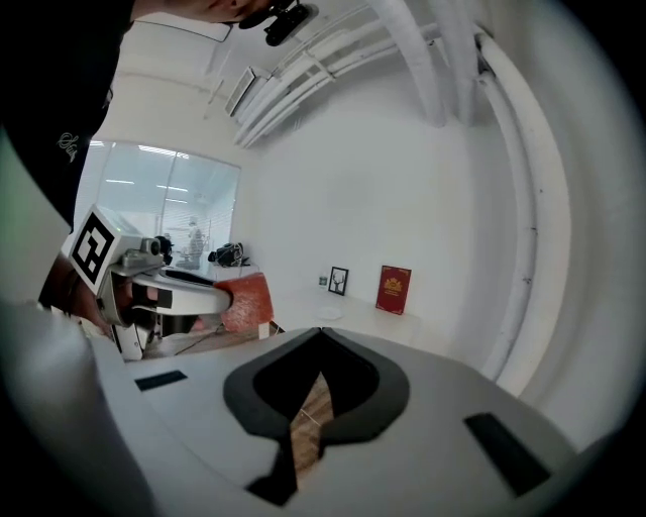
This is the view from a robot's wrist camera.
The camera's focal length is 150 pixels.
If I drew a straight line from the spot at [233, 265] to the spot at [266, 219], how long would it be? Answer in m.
0.80
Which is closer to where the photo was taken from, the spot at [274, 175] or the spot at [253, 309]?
spot at [253, 309]
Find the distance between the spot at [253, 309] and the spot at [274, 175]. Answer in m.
2.32
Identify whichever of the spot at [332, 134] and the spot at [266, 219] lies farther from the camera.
spot at [266, 219]
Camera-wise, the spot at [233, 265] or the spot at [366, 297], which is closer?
spot at [366, 297]
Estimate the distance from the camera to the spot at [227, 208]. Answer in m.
2.31
